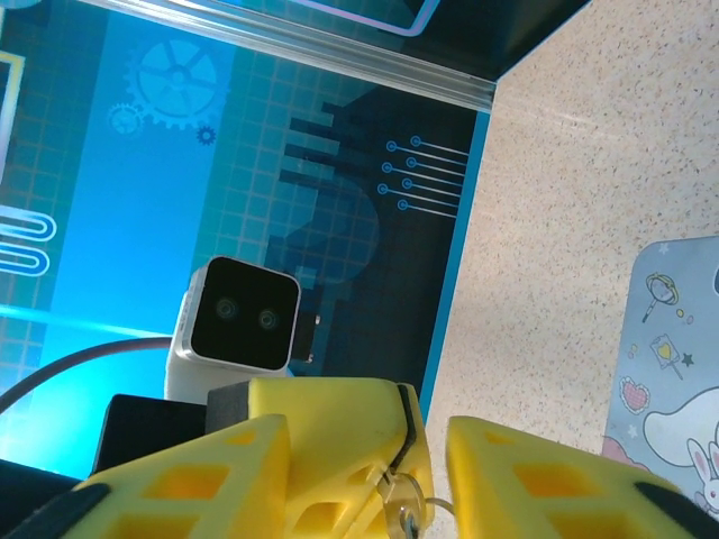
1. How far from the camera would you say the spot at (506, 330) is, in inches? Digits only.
19.8
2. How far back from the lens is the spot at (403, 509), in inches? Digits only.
3.8
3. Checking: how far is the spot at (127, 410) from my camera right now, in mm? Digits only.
138
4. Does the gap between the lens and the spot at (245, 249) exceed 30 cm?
Yes.
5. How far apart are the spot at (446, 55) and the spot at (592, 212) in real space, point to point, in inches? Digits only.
16.2
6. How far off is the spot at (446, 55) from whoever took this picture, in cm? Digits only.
68.2
